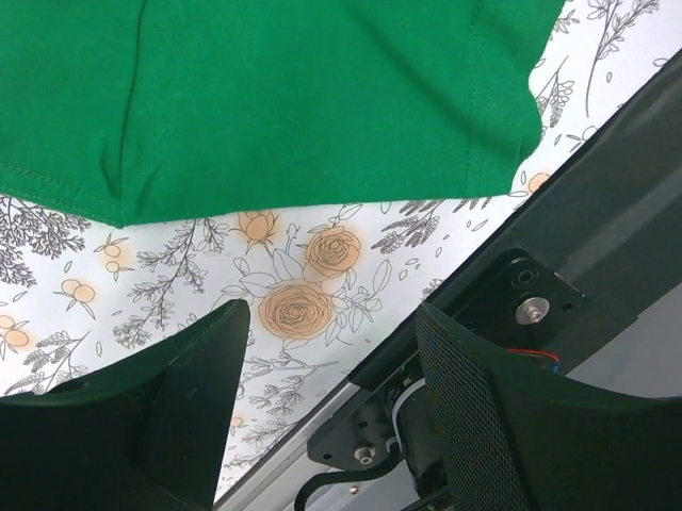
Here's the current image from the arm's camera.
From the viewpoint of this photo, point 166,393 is 8.0 cm away.
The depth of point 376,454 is 30.0 cm.
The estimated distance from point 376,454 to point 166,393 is 25.6 cm.
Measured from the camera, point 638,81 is 17.7 cm away.
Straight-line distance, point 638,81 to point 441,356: 15.8 cm.
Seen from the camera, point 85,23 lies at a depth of 13.9 cm.
